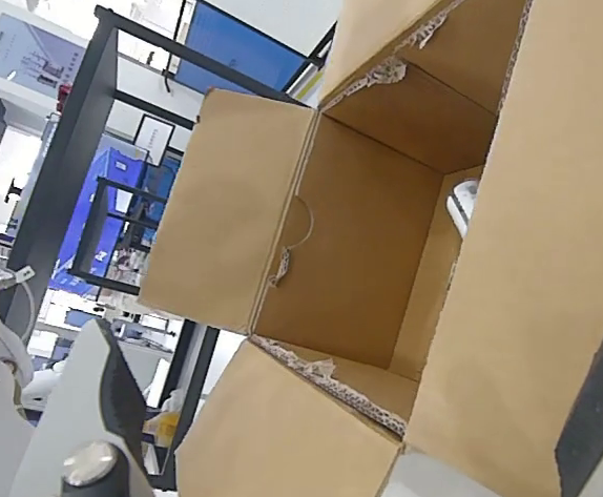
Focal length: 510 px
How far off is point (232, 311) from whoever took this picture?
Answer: 48.3 centimeters
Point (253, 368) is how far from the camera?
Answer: 40.4 centimeters
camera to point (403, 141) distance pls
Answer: 50.0 centimeters
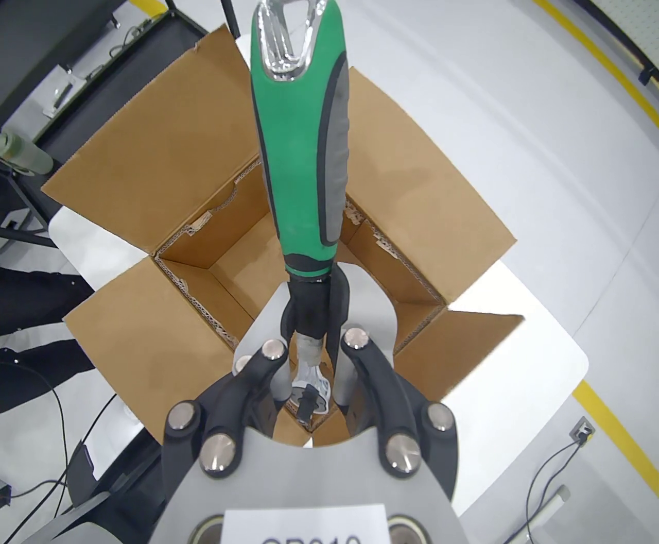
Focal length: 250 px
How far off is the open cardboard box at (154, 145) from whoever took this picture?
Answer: 24.2 centimeters
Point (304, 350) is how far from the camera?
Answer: 12.9 centimeters
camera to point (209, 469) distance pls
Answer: 5.2 centimeters
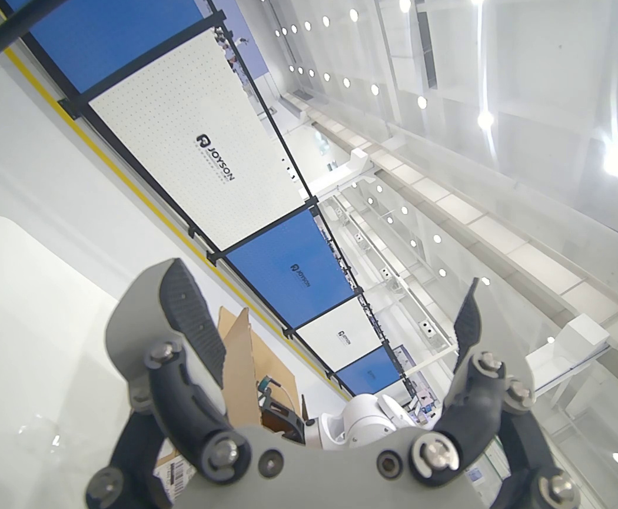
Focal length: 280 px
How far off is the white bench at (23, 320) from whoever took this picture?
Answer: 38.3 centimeters
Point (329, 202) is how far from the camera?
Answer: 1050.7 centimeters
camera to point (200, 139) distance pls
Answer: 223.9 centimeters
